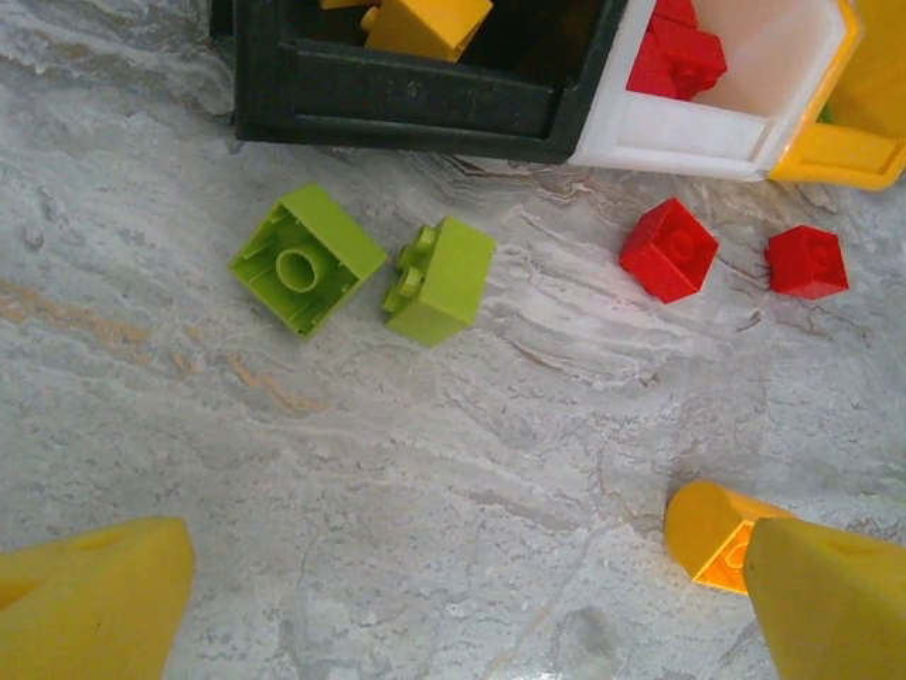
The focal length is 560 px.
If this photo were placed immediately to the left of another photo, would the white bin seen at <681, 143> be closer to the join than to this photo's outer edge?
yes
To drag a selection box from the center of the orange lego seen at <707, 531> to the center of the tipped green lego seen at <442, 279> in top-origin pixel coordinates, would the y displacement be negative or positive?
negative
